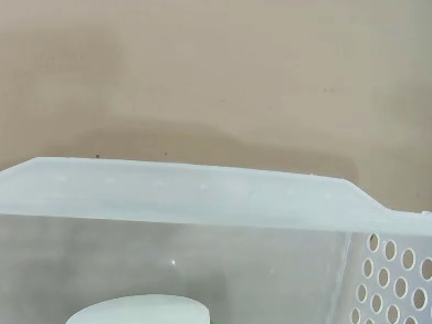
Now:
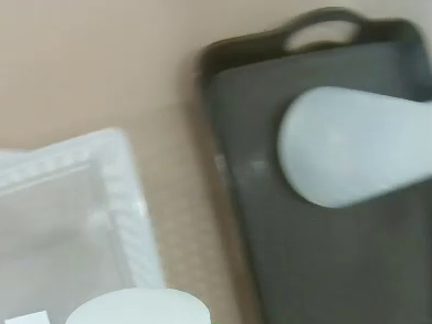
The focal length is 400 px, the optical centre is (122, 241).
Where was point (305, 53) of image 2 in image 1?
out of view
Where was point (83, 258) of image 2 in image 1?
out of view
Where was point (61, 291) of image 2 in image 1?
out of view
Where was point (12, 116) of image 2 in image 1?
[270, 77]
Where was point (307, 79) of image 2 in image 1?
out of view
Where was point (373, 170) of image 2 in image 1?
out of view
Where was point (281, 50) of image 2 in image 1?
out of view
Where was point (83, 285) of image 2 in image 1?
out of view
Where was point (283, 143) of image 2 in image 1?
out of view
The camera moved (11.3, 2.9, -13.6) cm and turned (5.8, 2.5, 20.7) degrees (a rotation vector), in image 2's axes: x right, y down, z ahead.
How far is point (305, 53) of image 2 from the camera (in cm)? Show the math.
Match in image 1: out of view, so can't triangulate
Estimated depth: about 30.7 cm
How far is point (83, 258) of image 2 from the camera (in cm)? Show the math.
Match in image 1: out of view, so can't triangulate
Estimated depth: about 31.5 cm
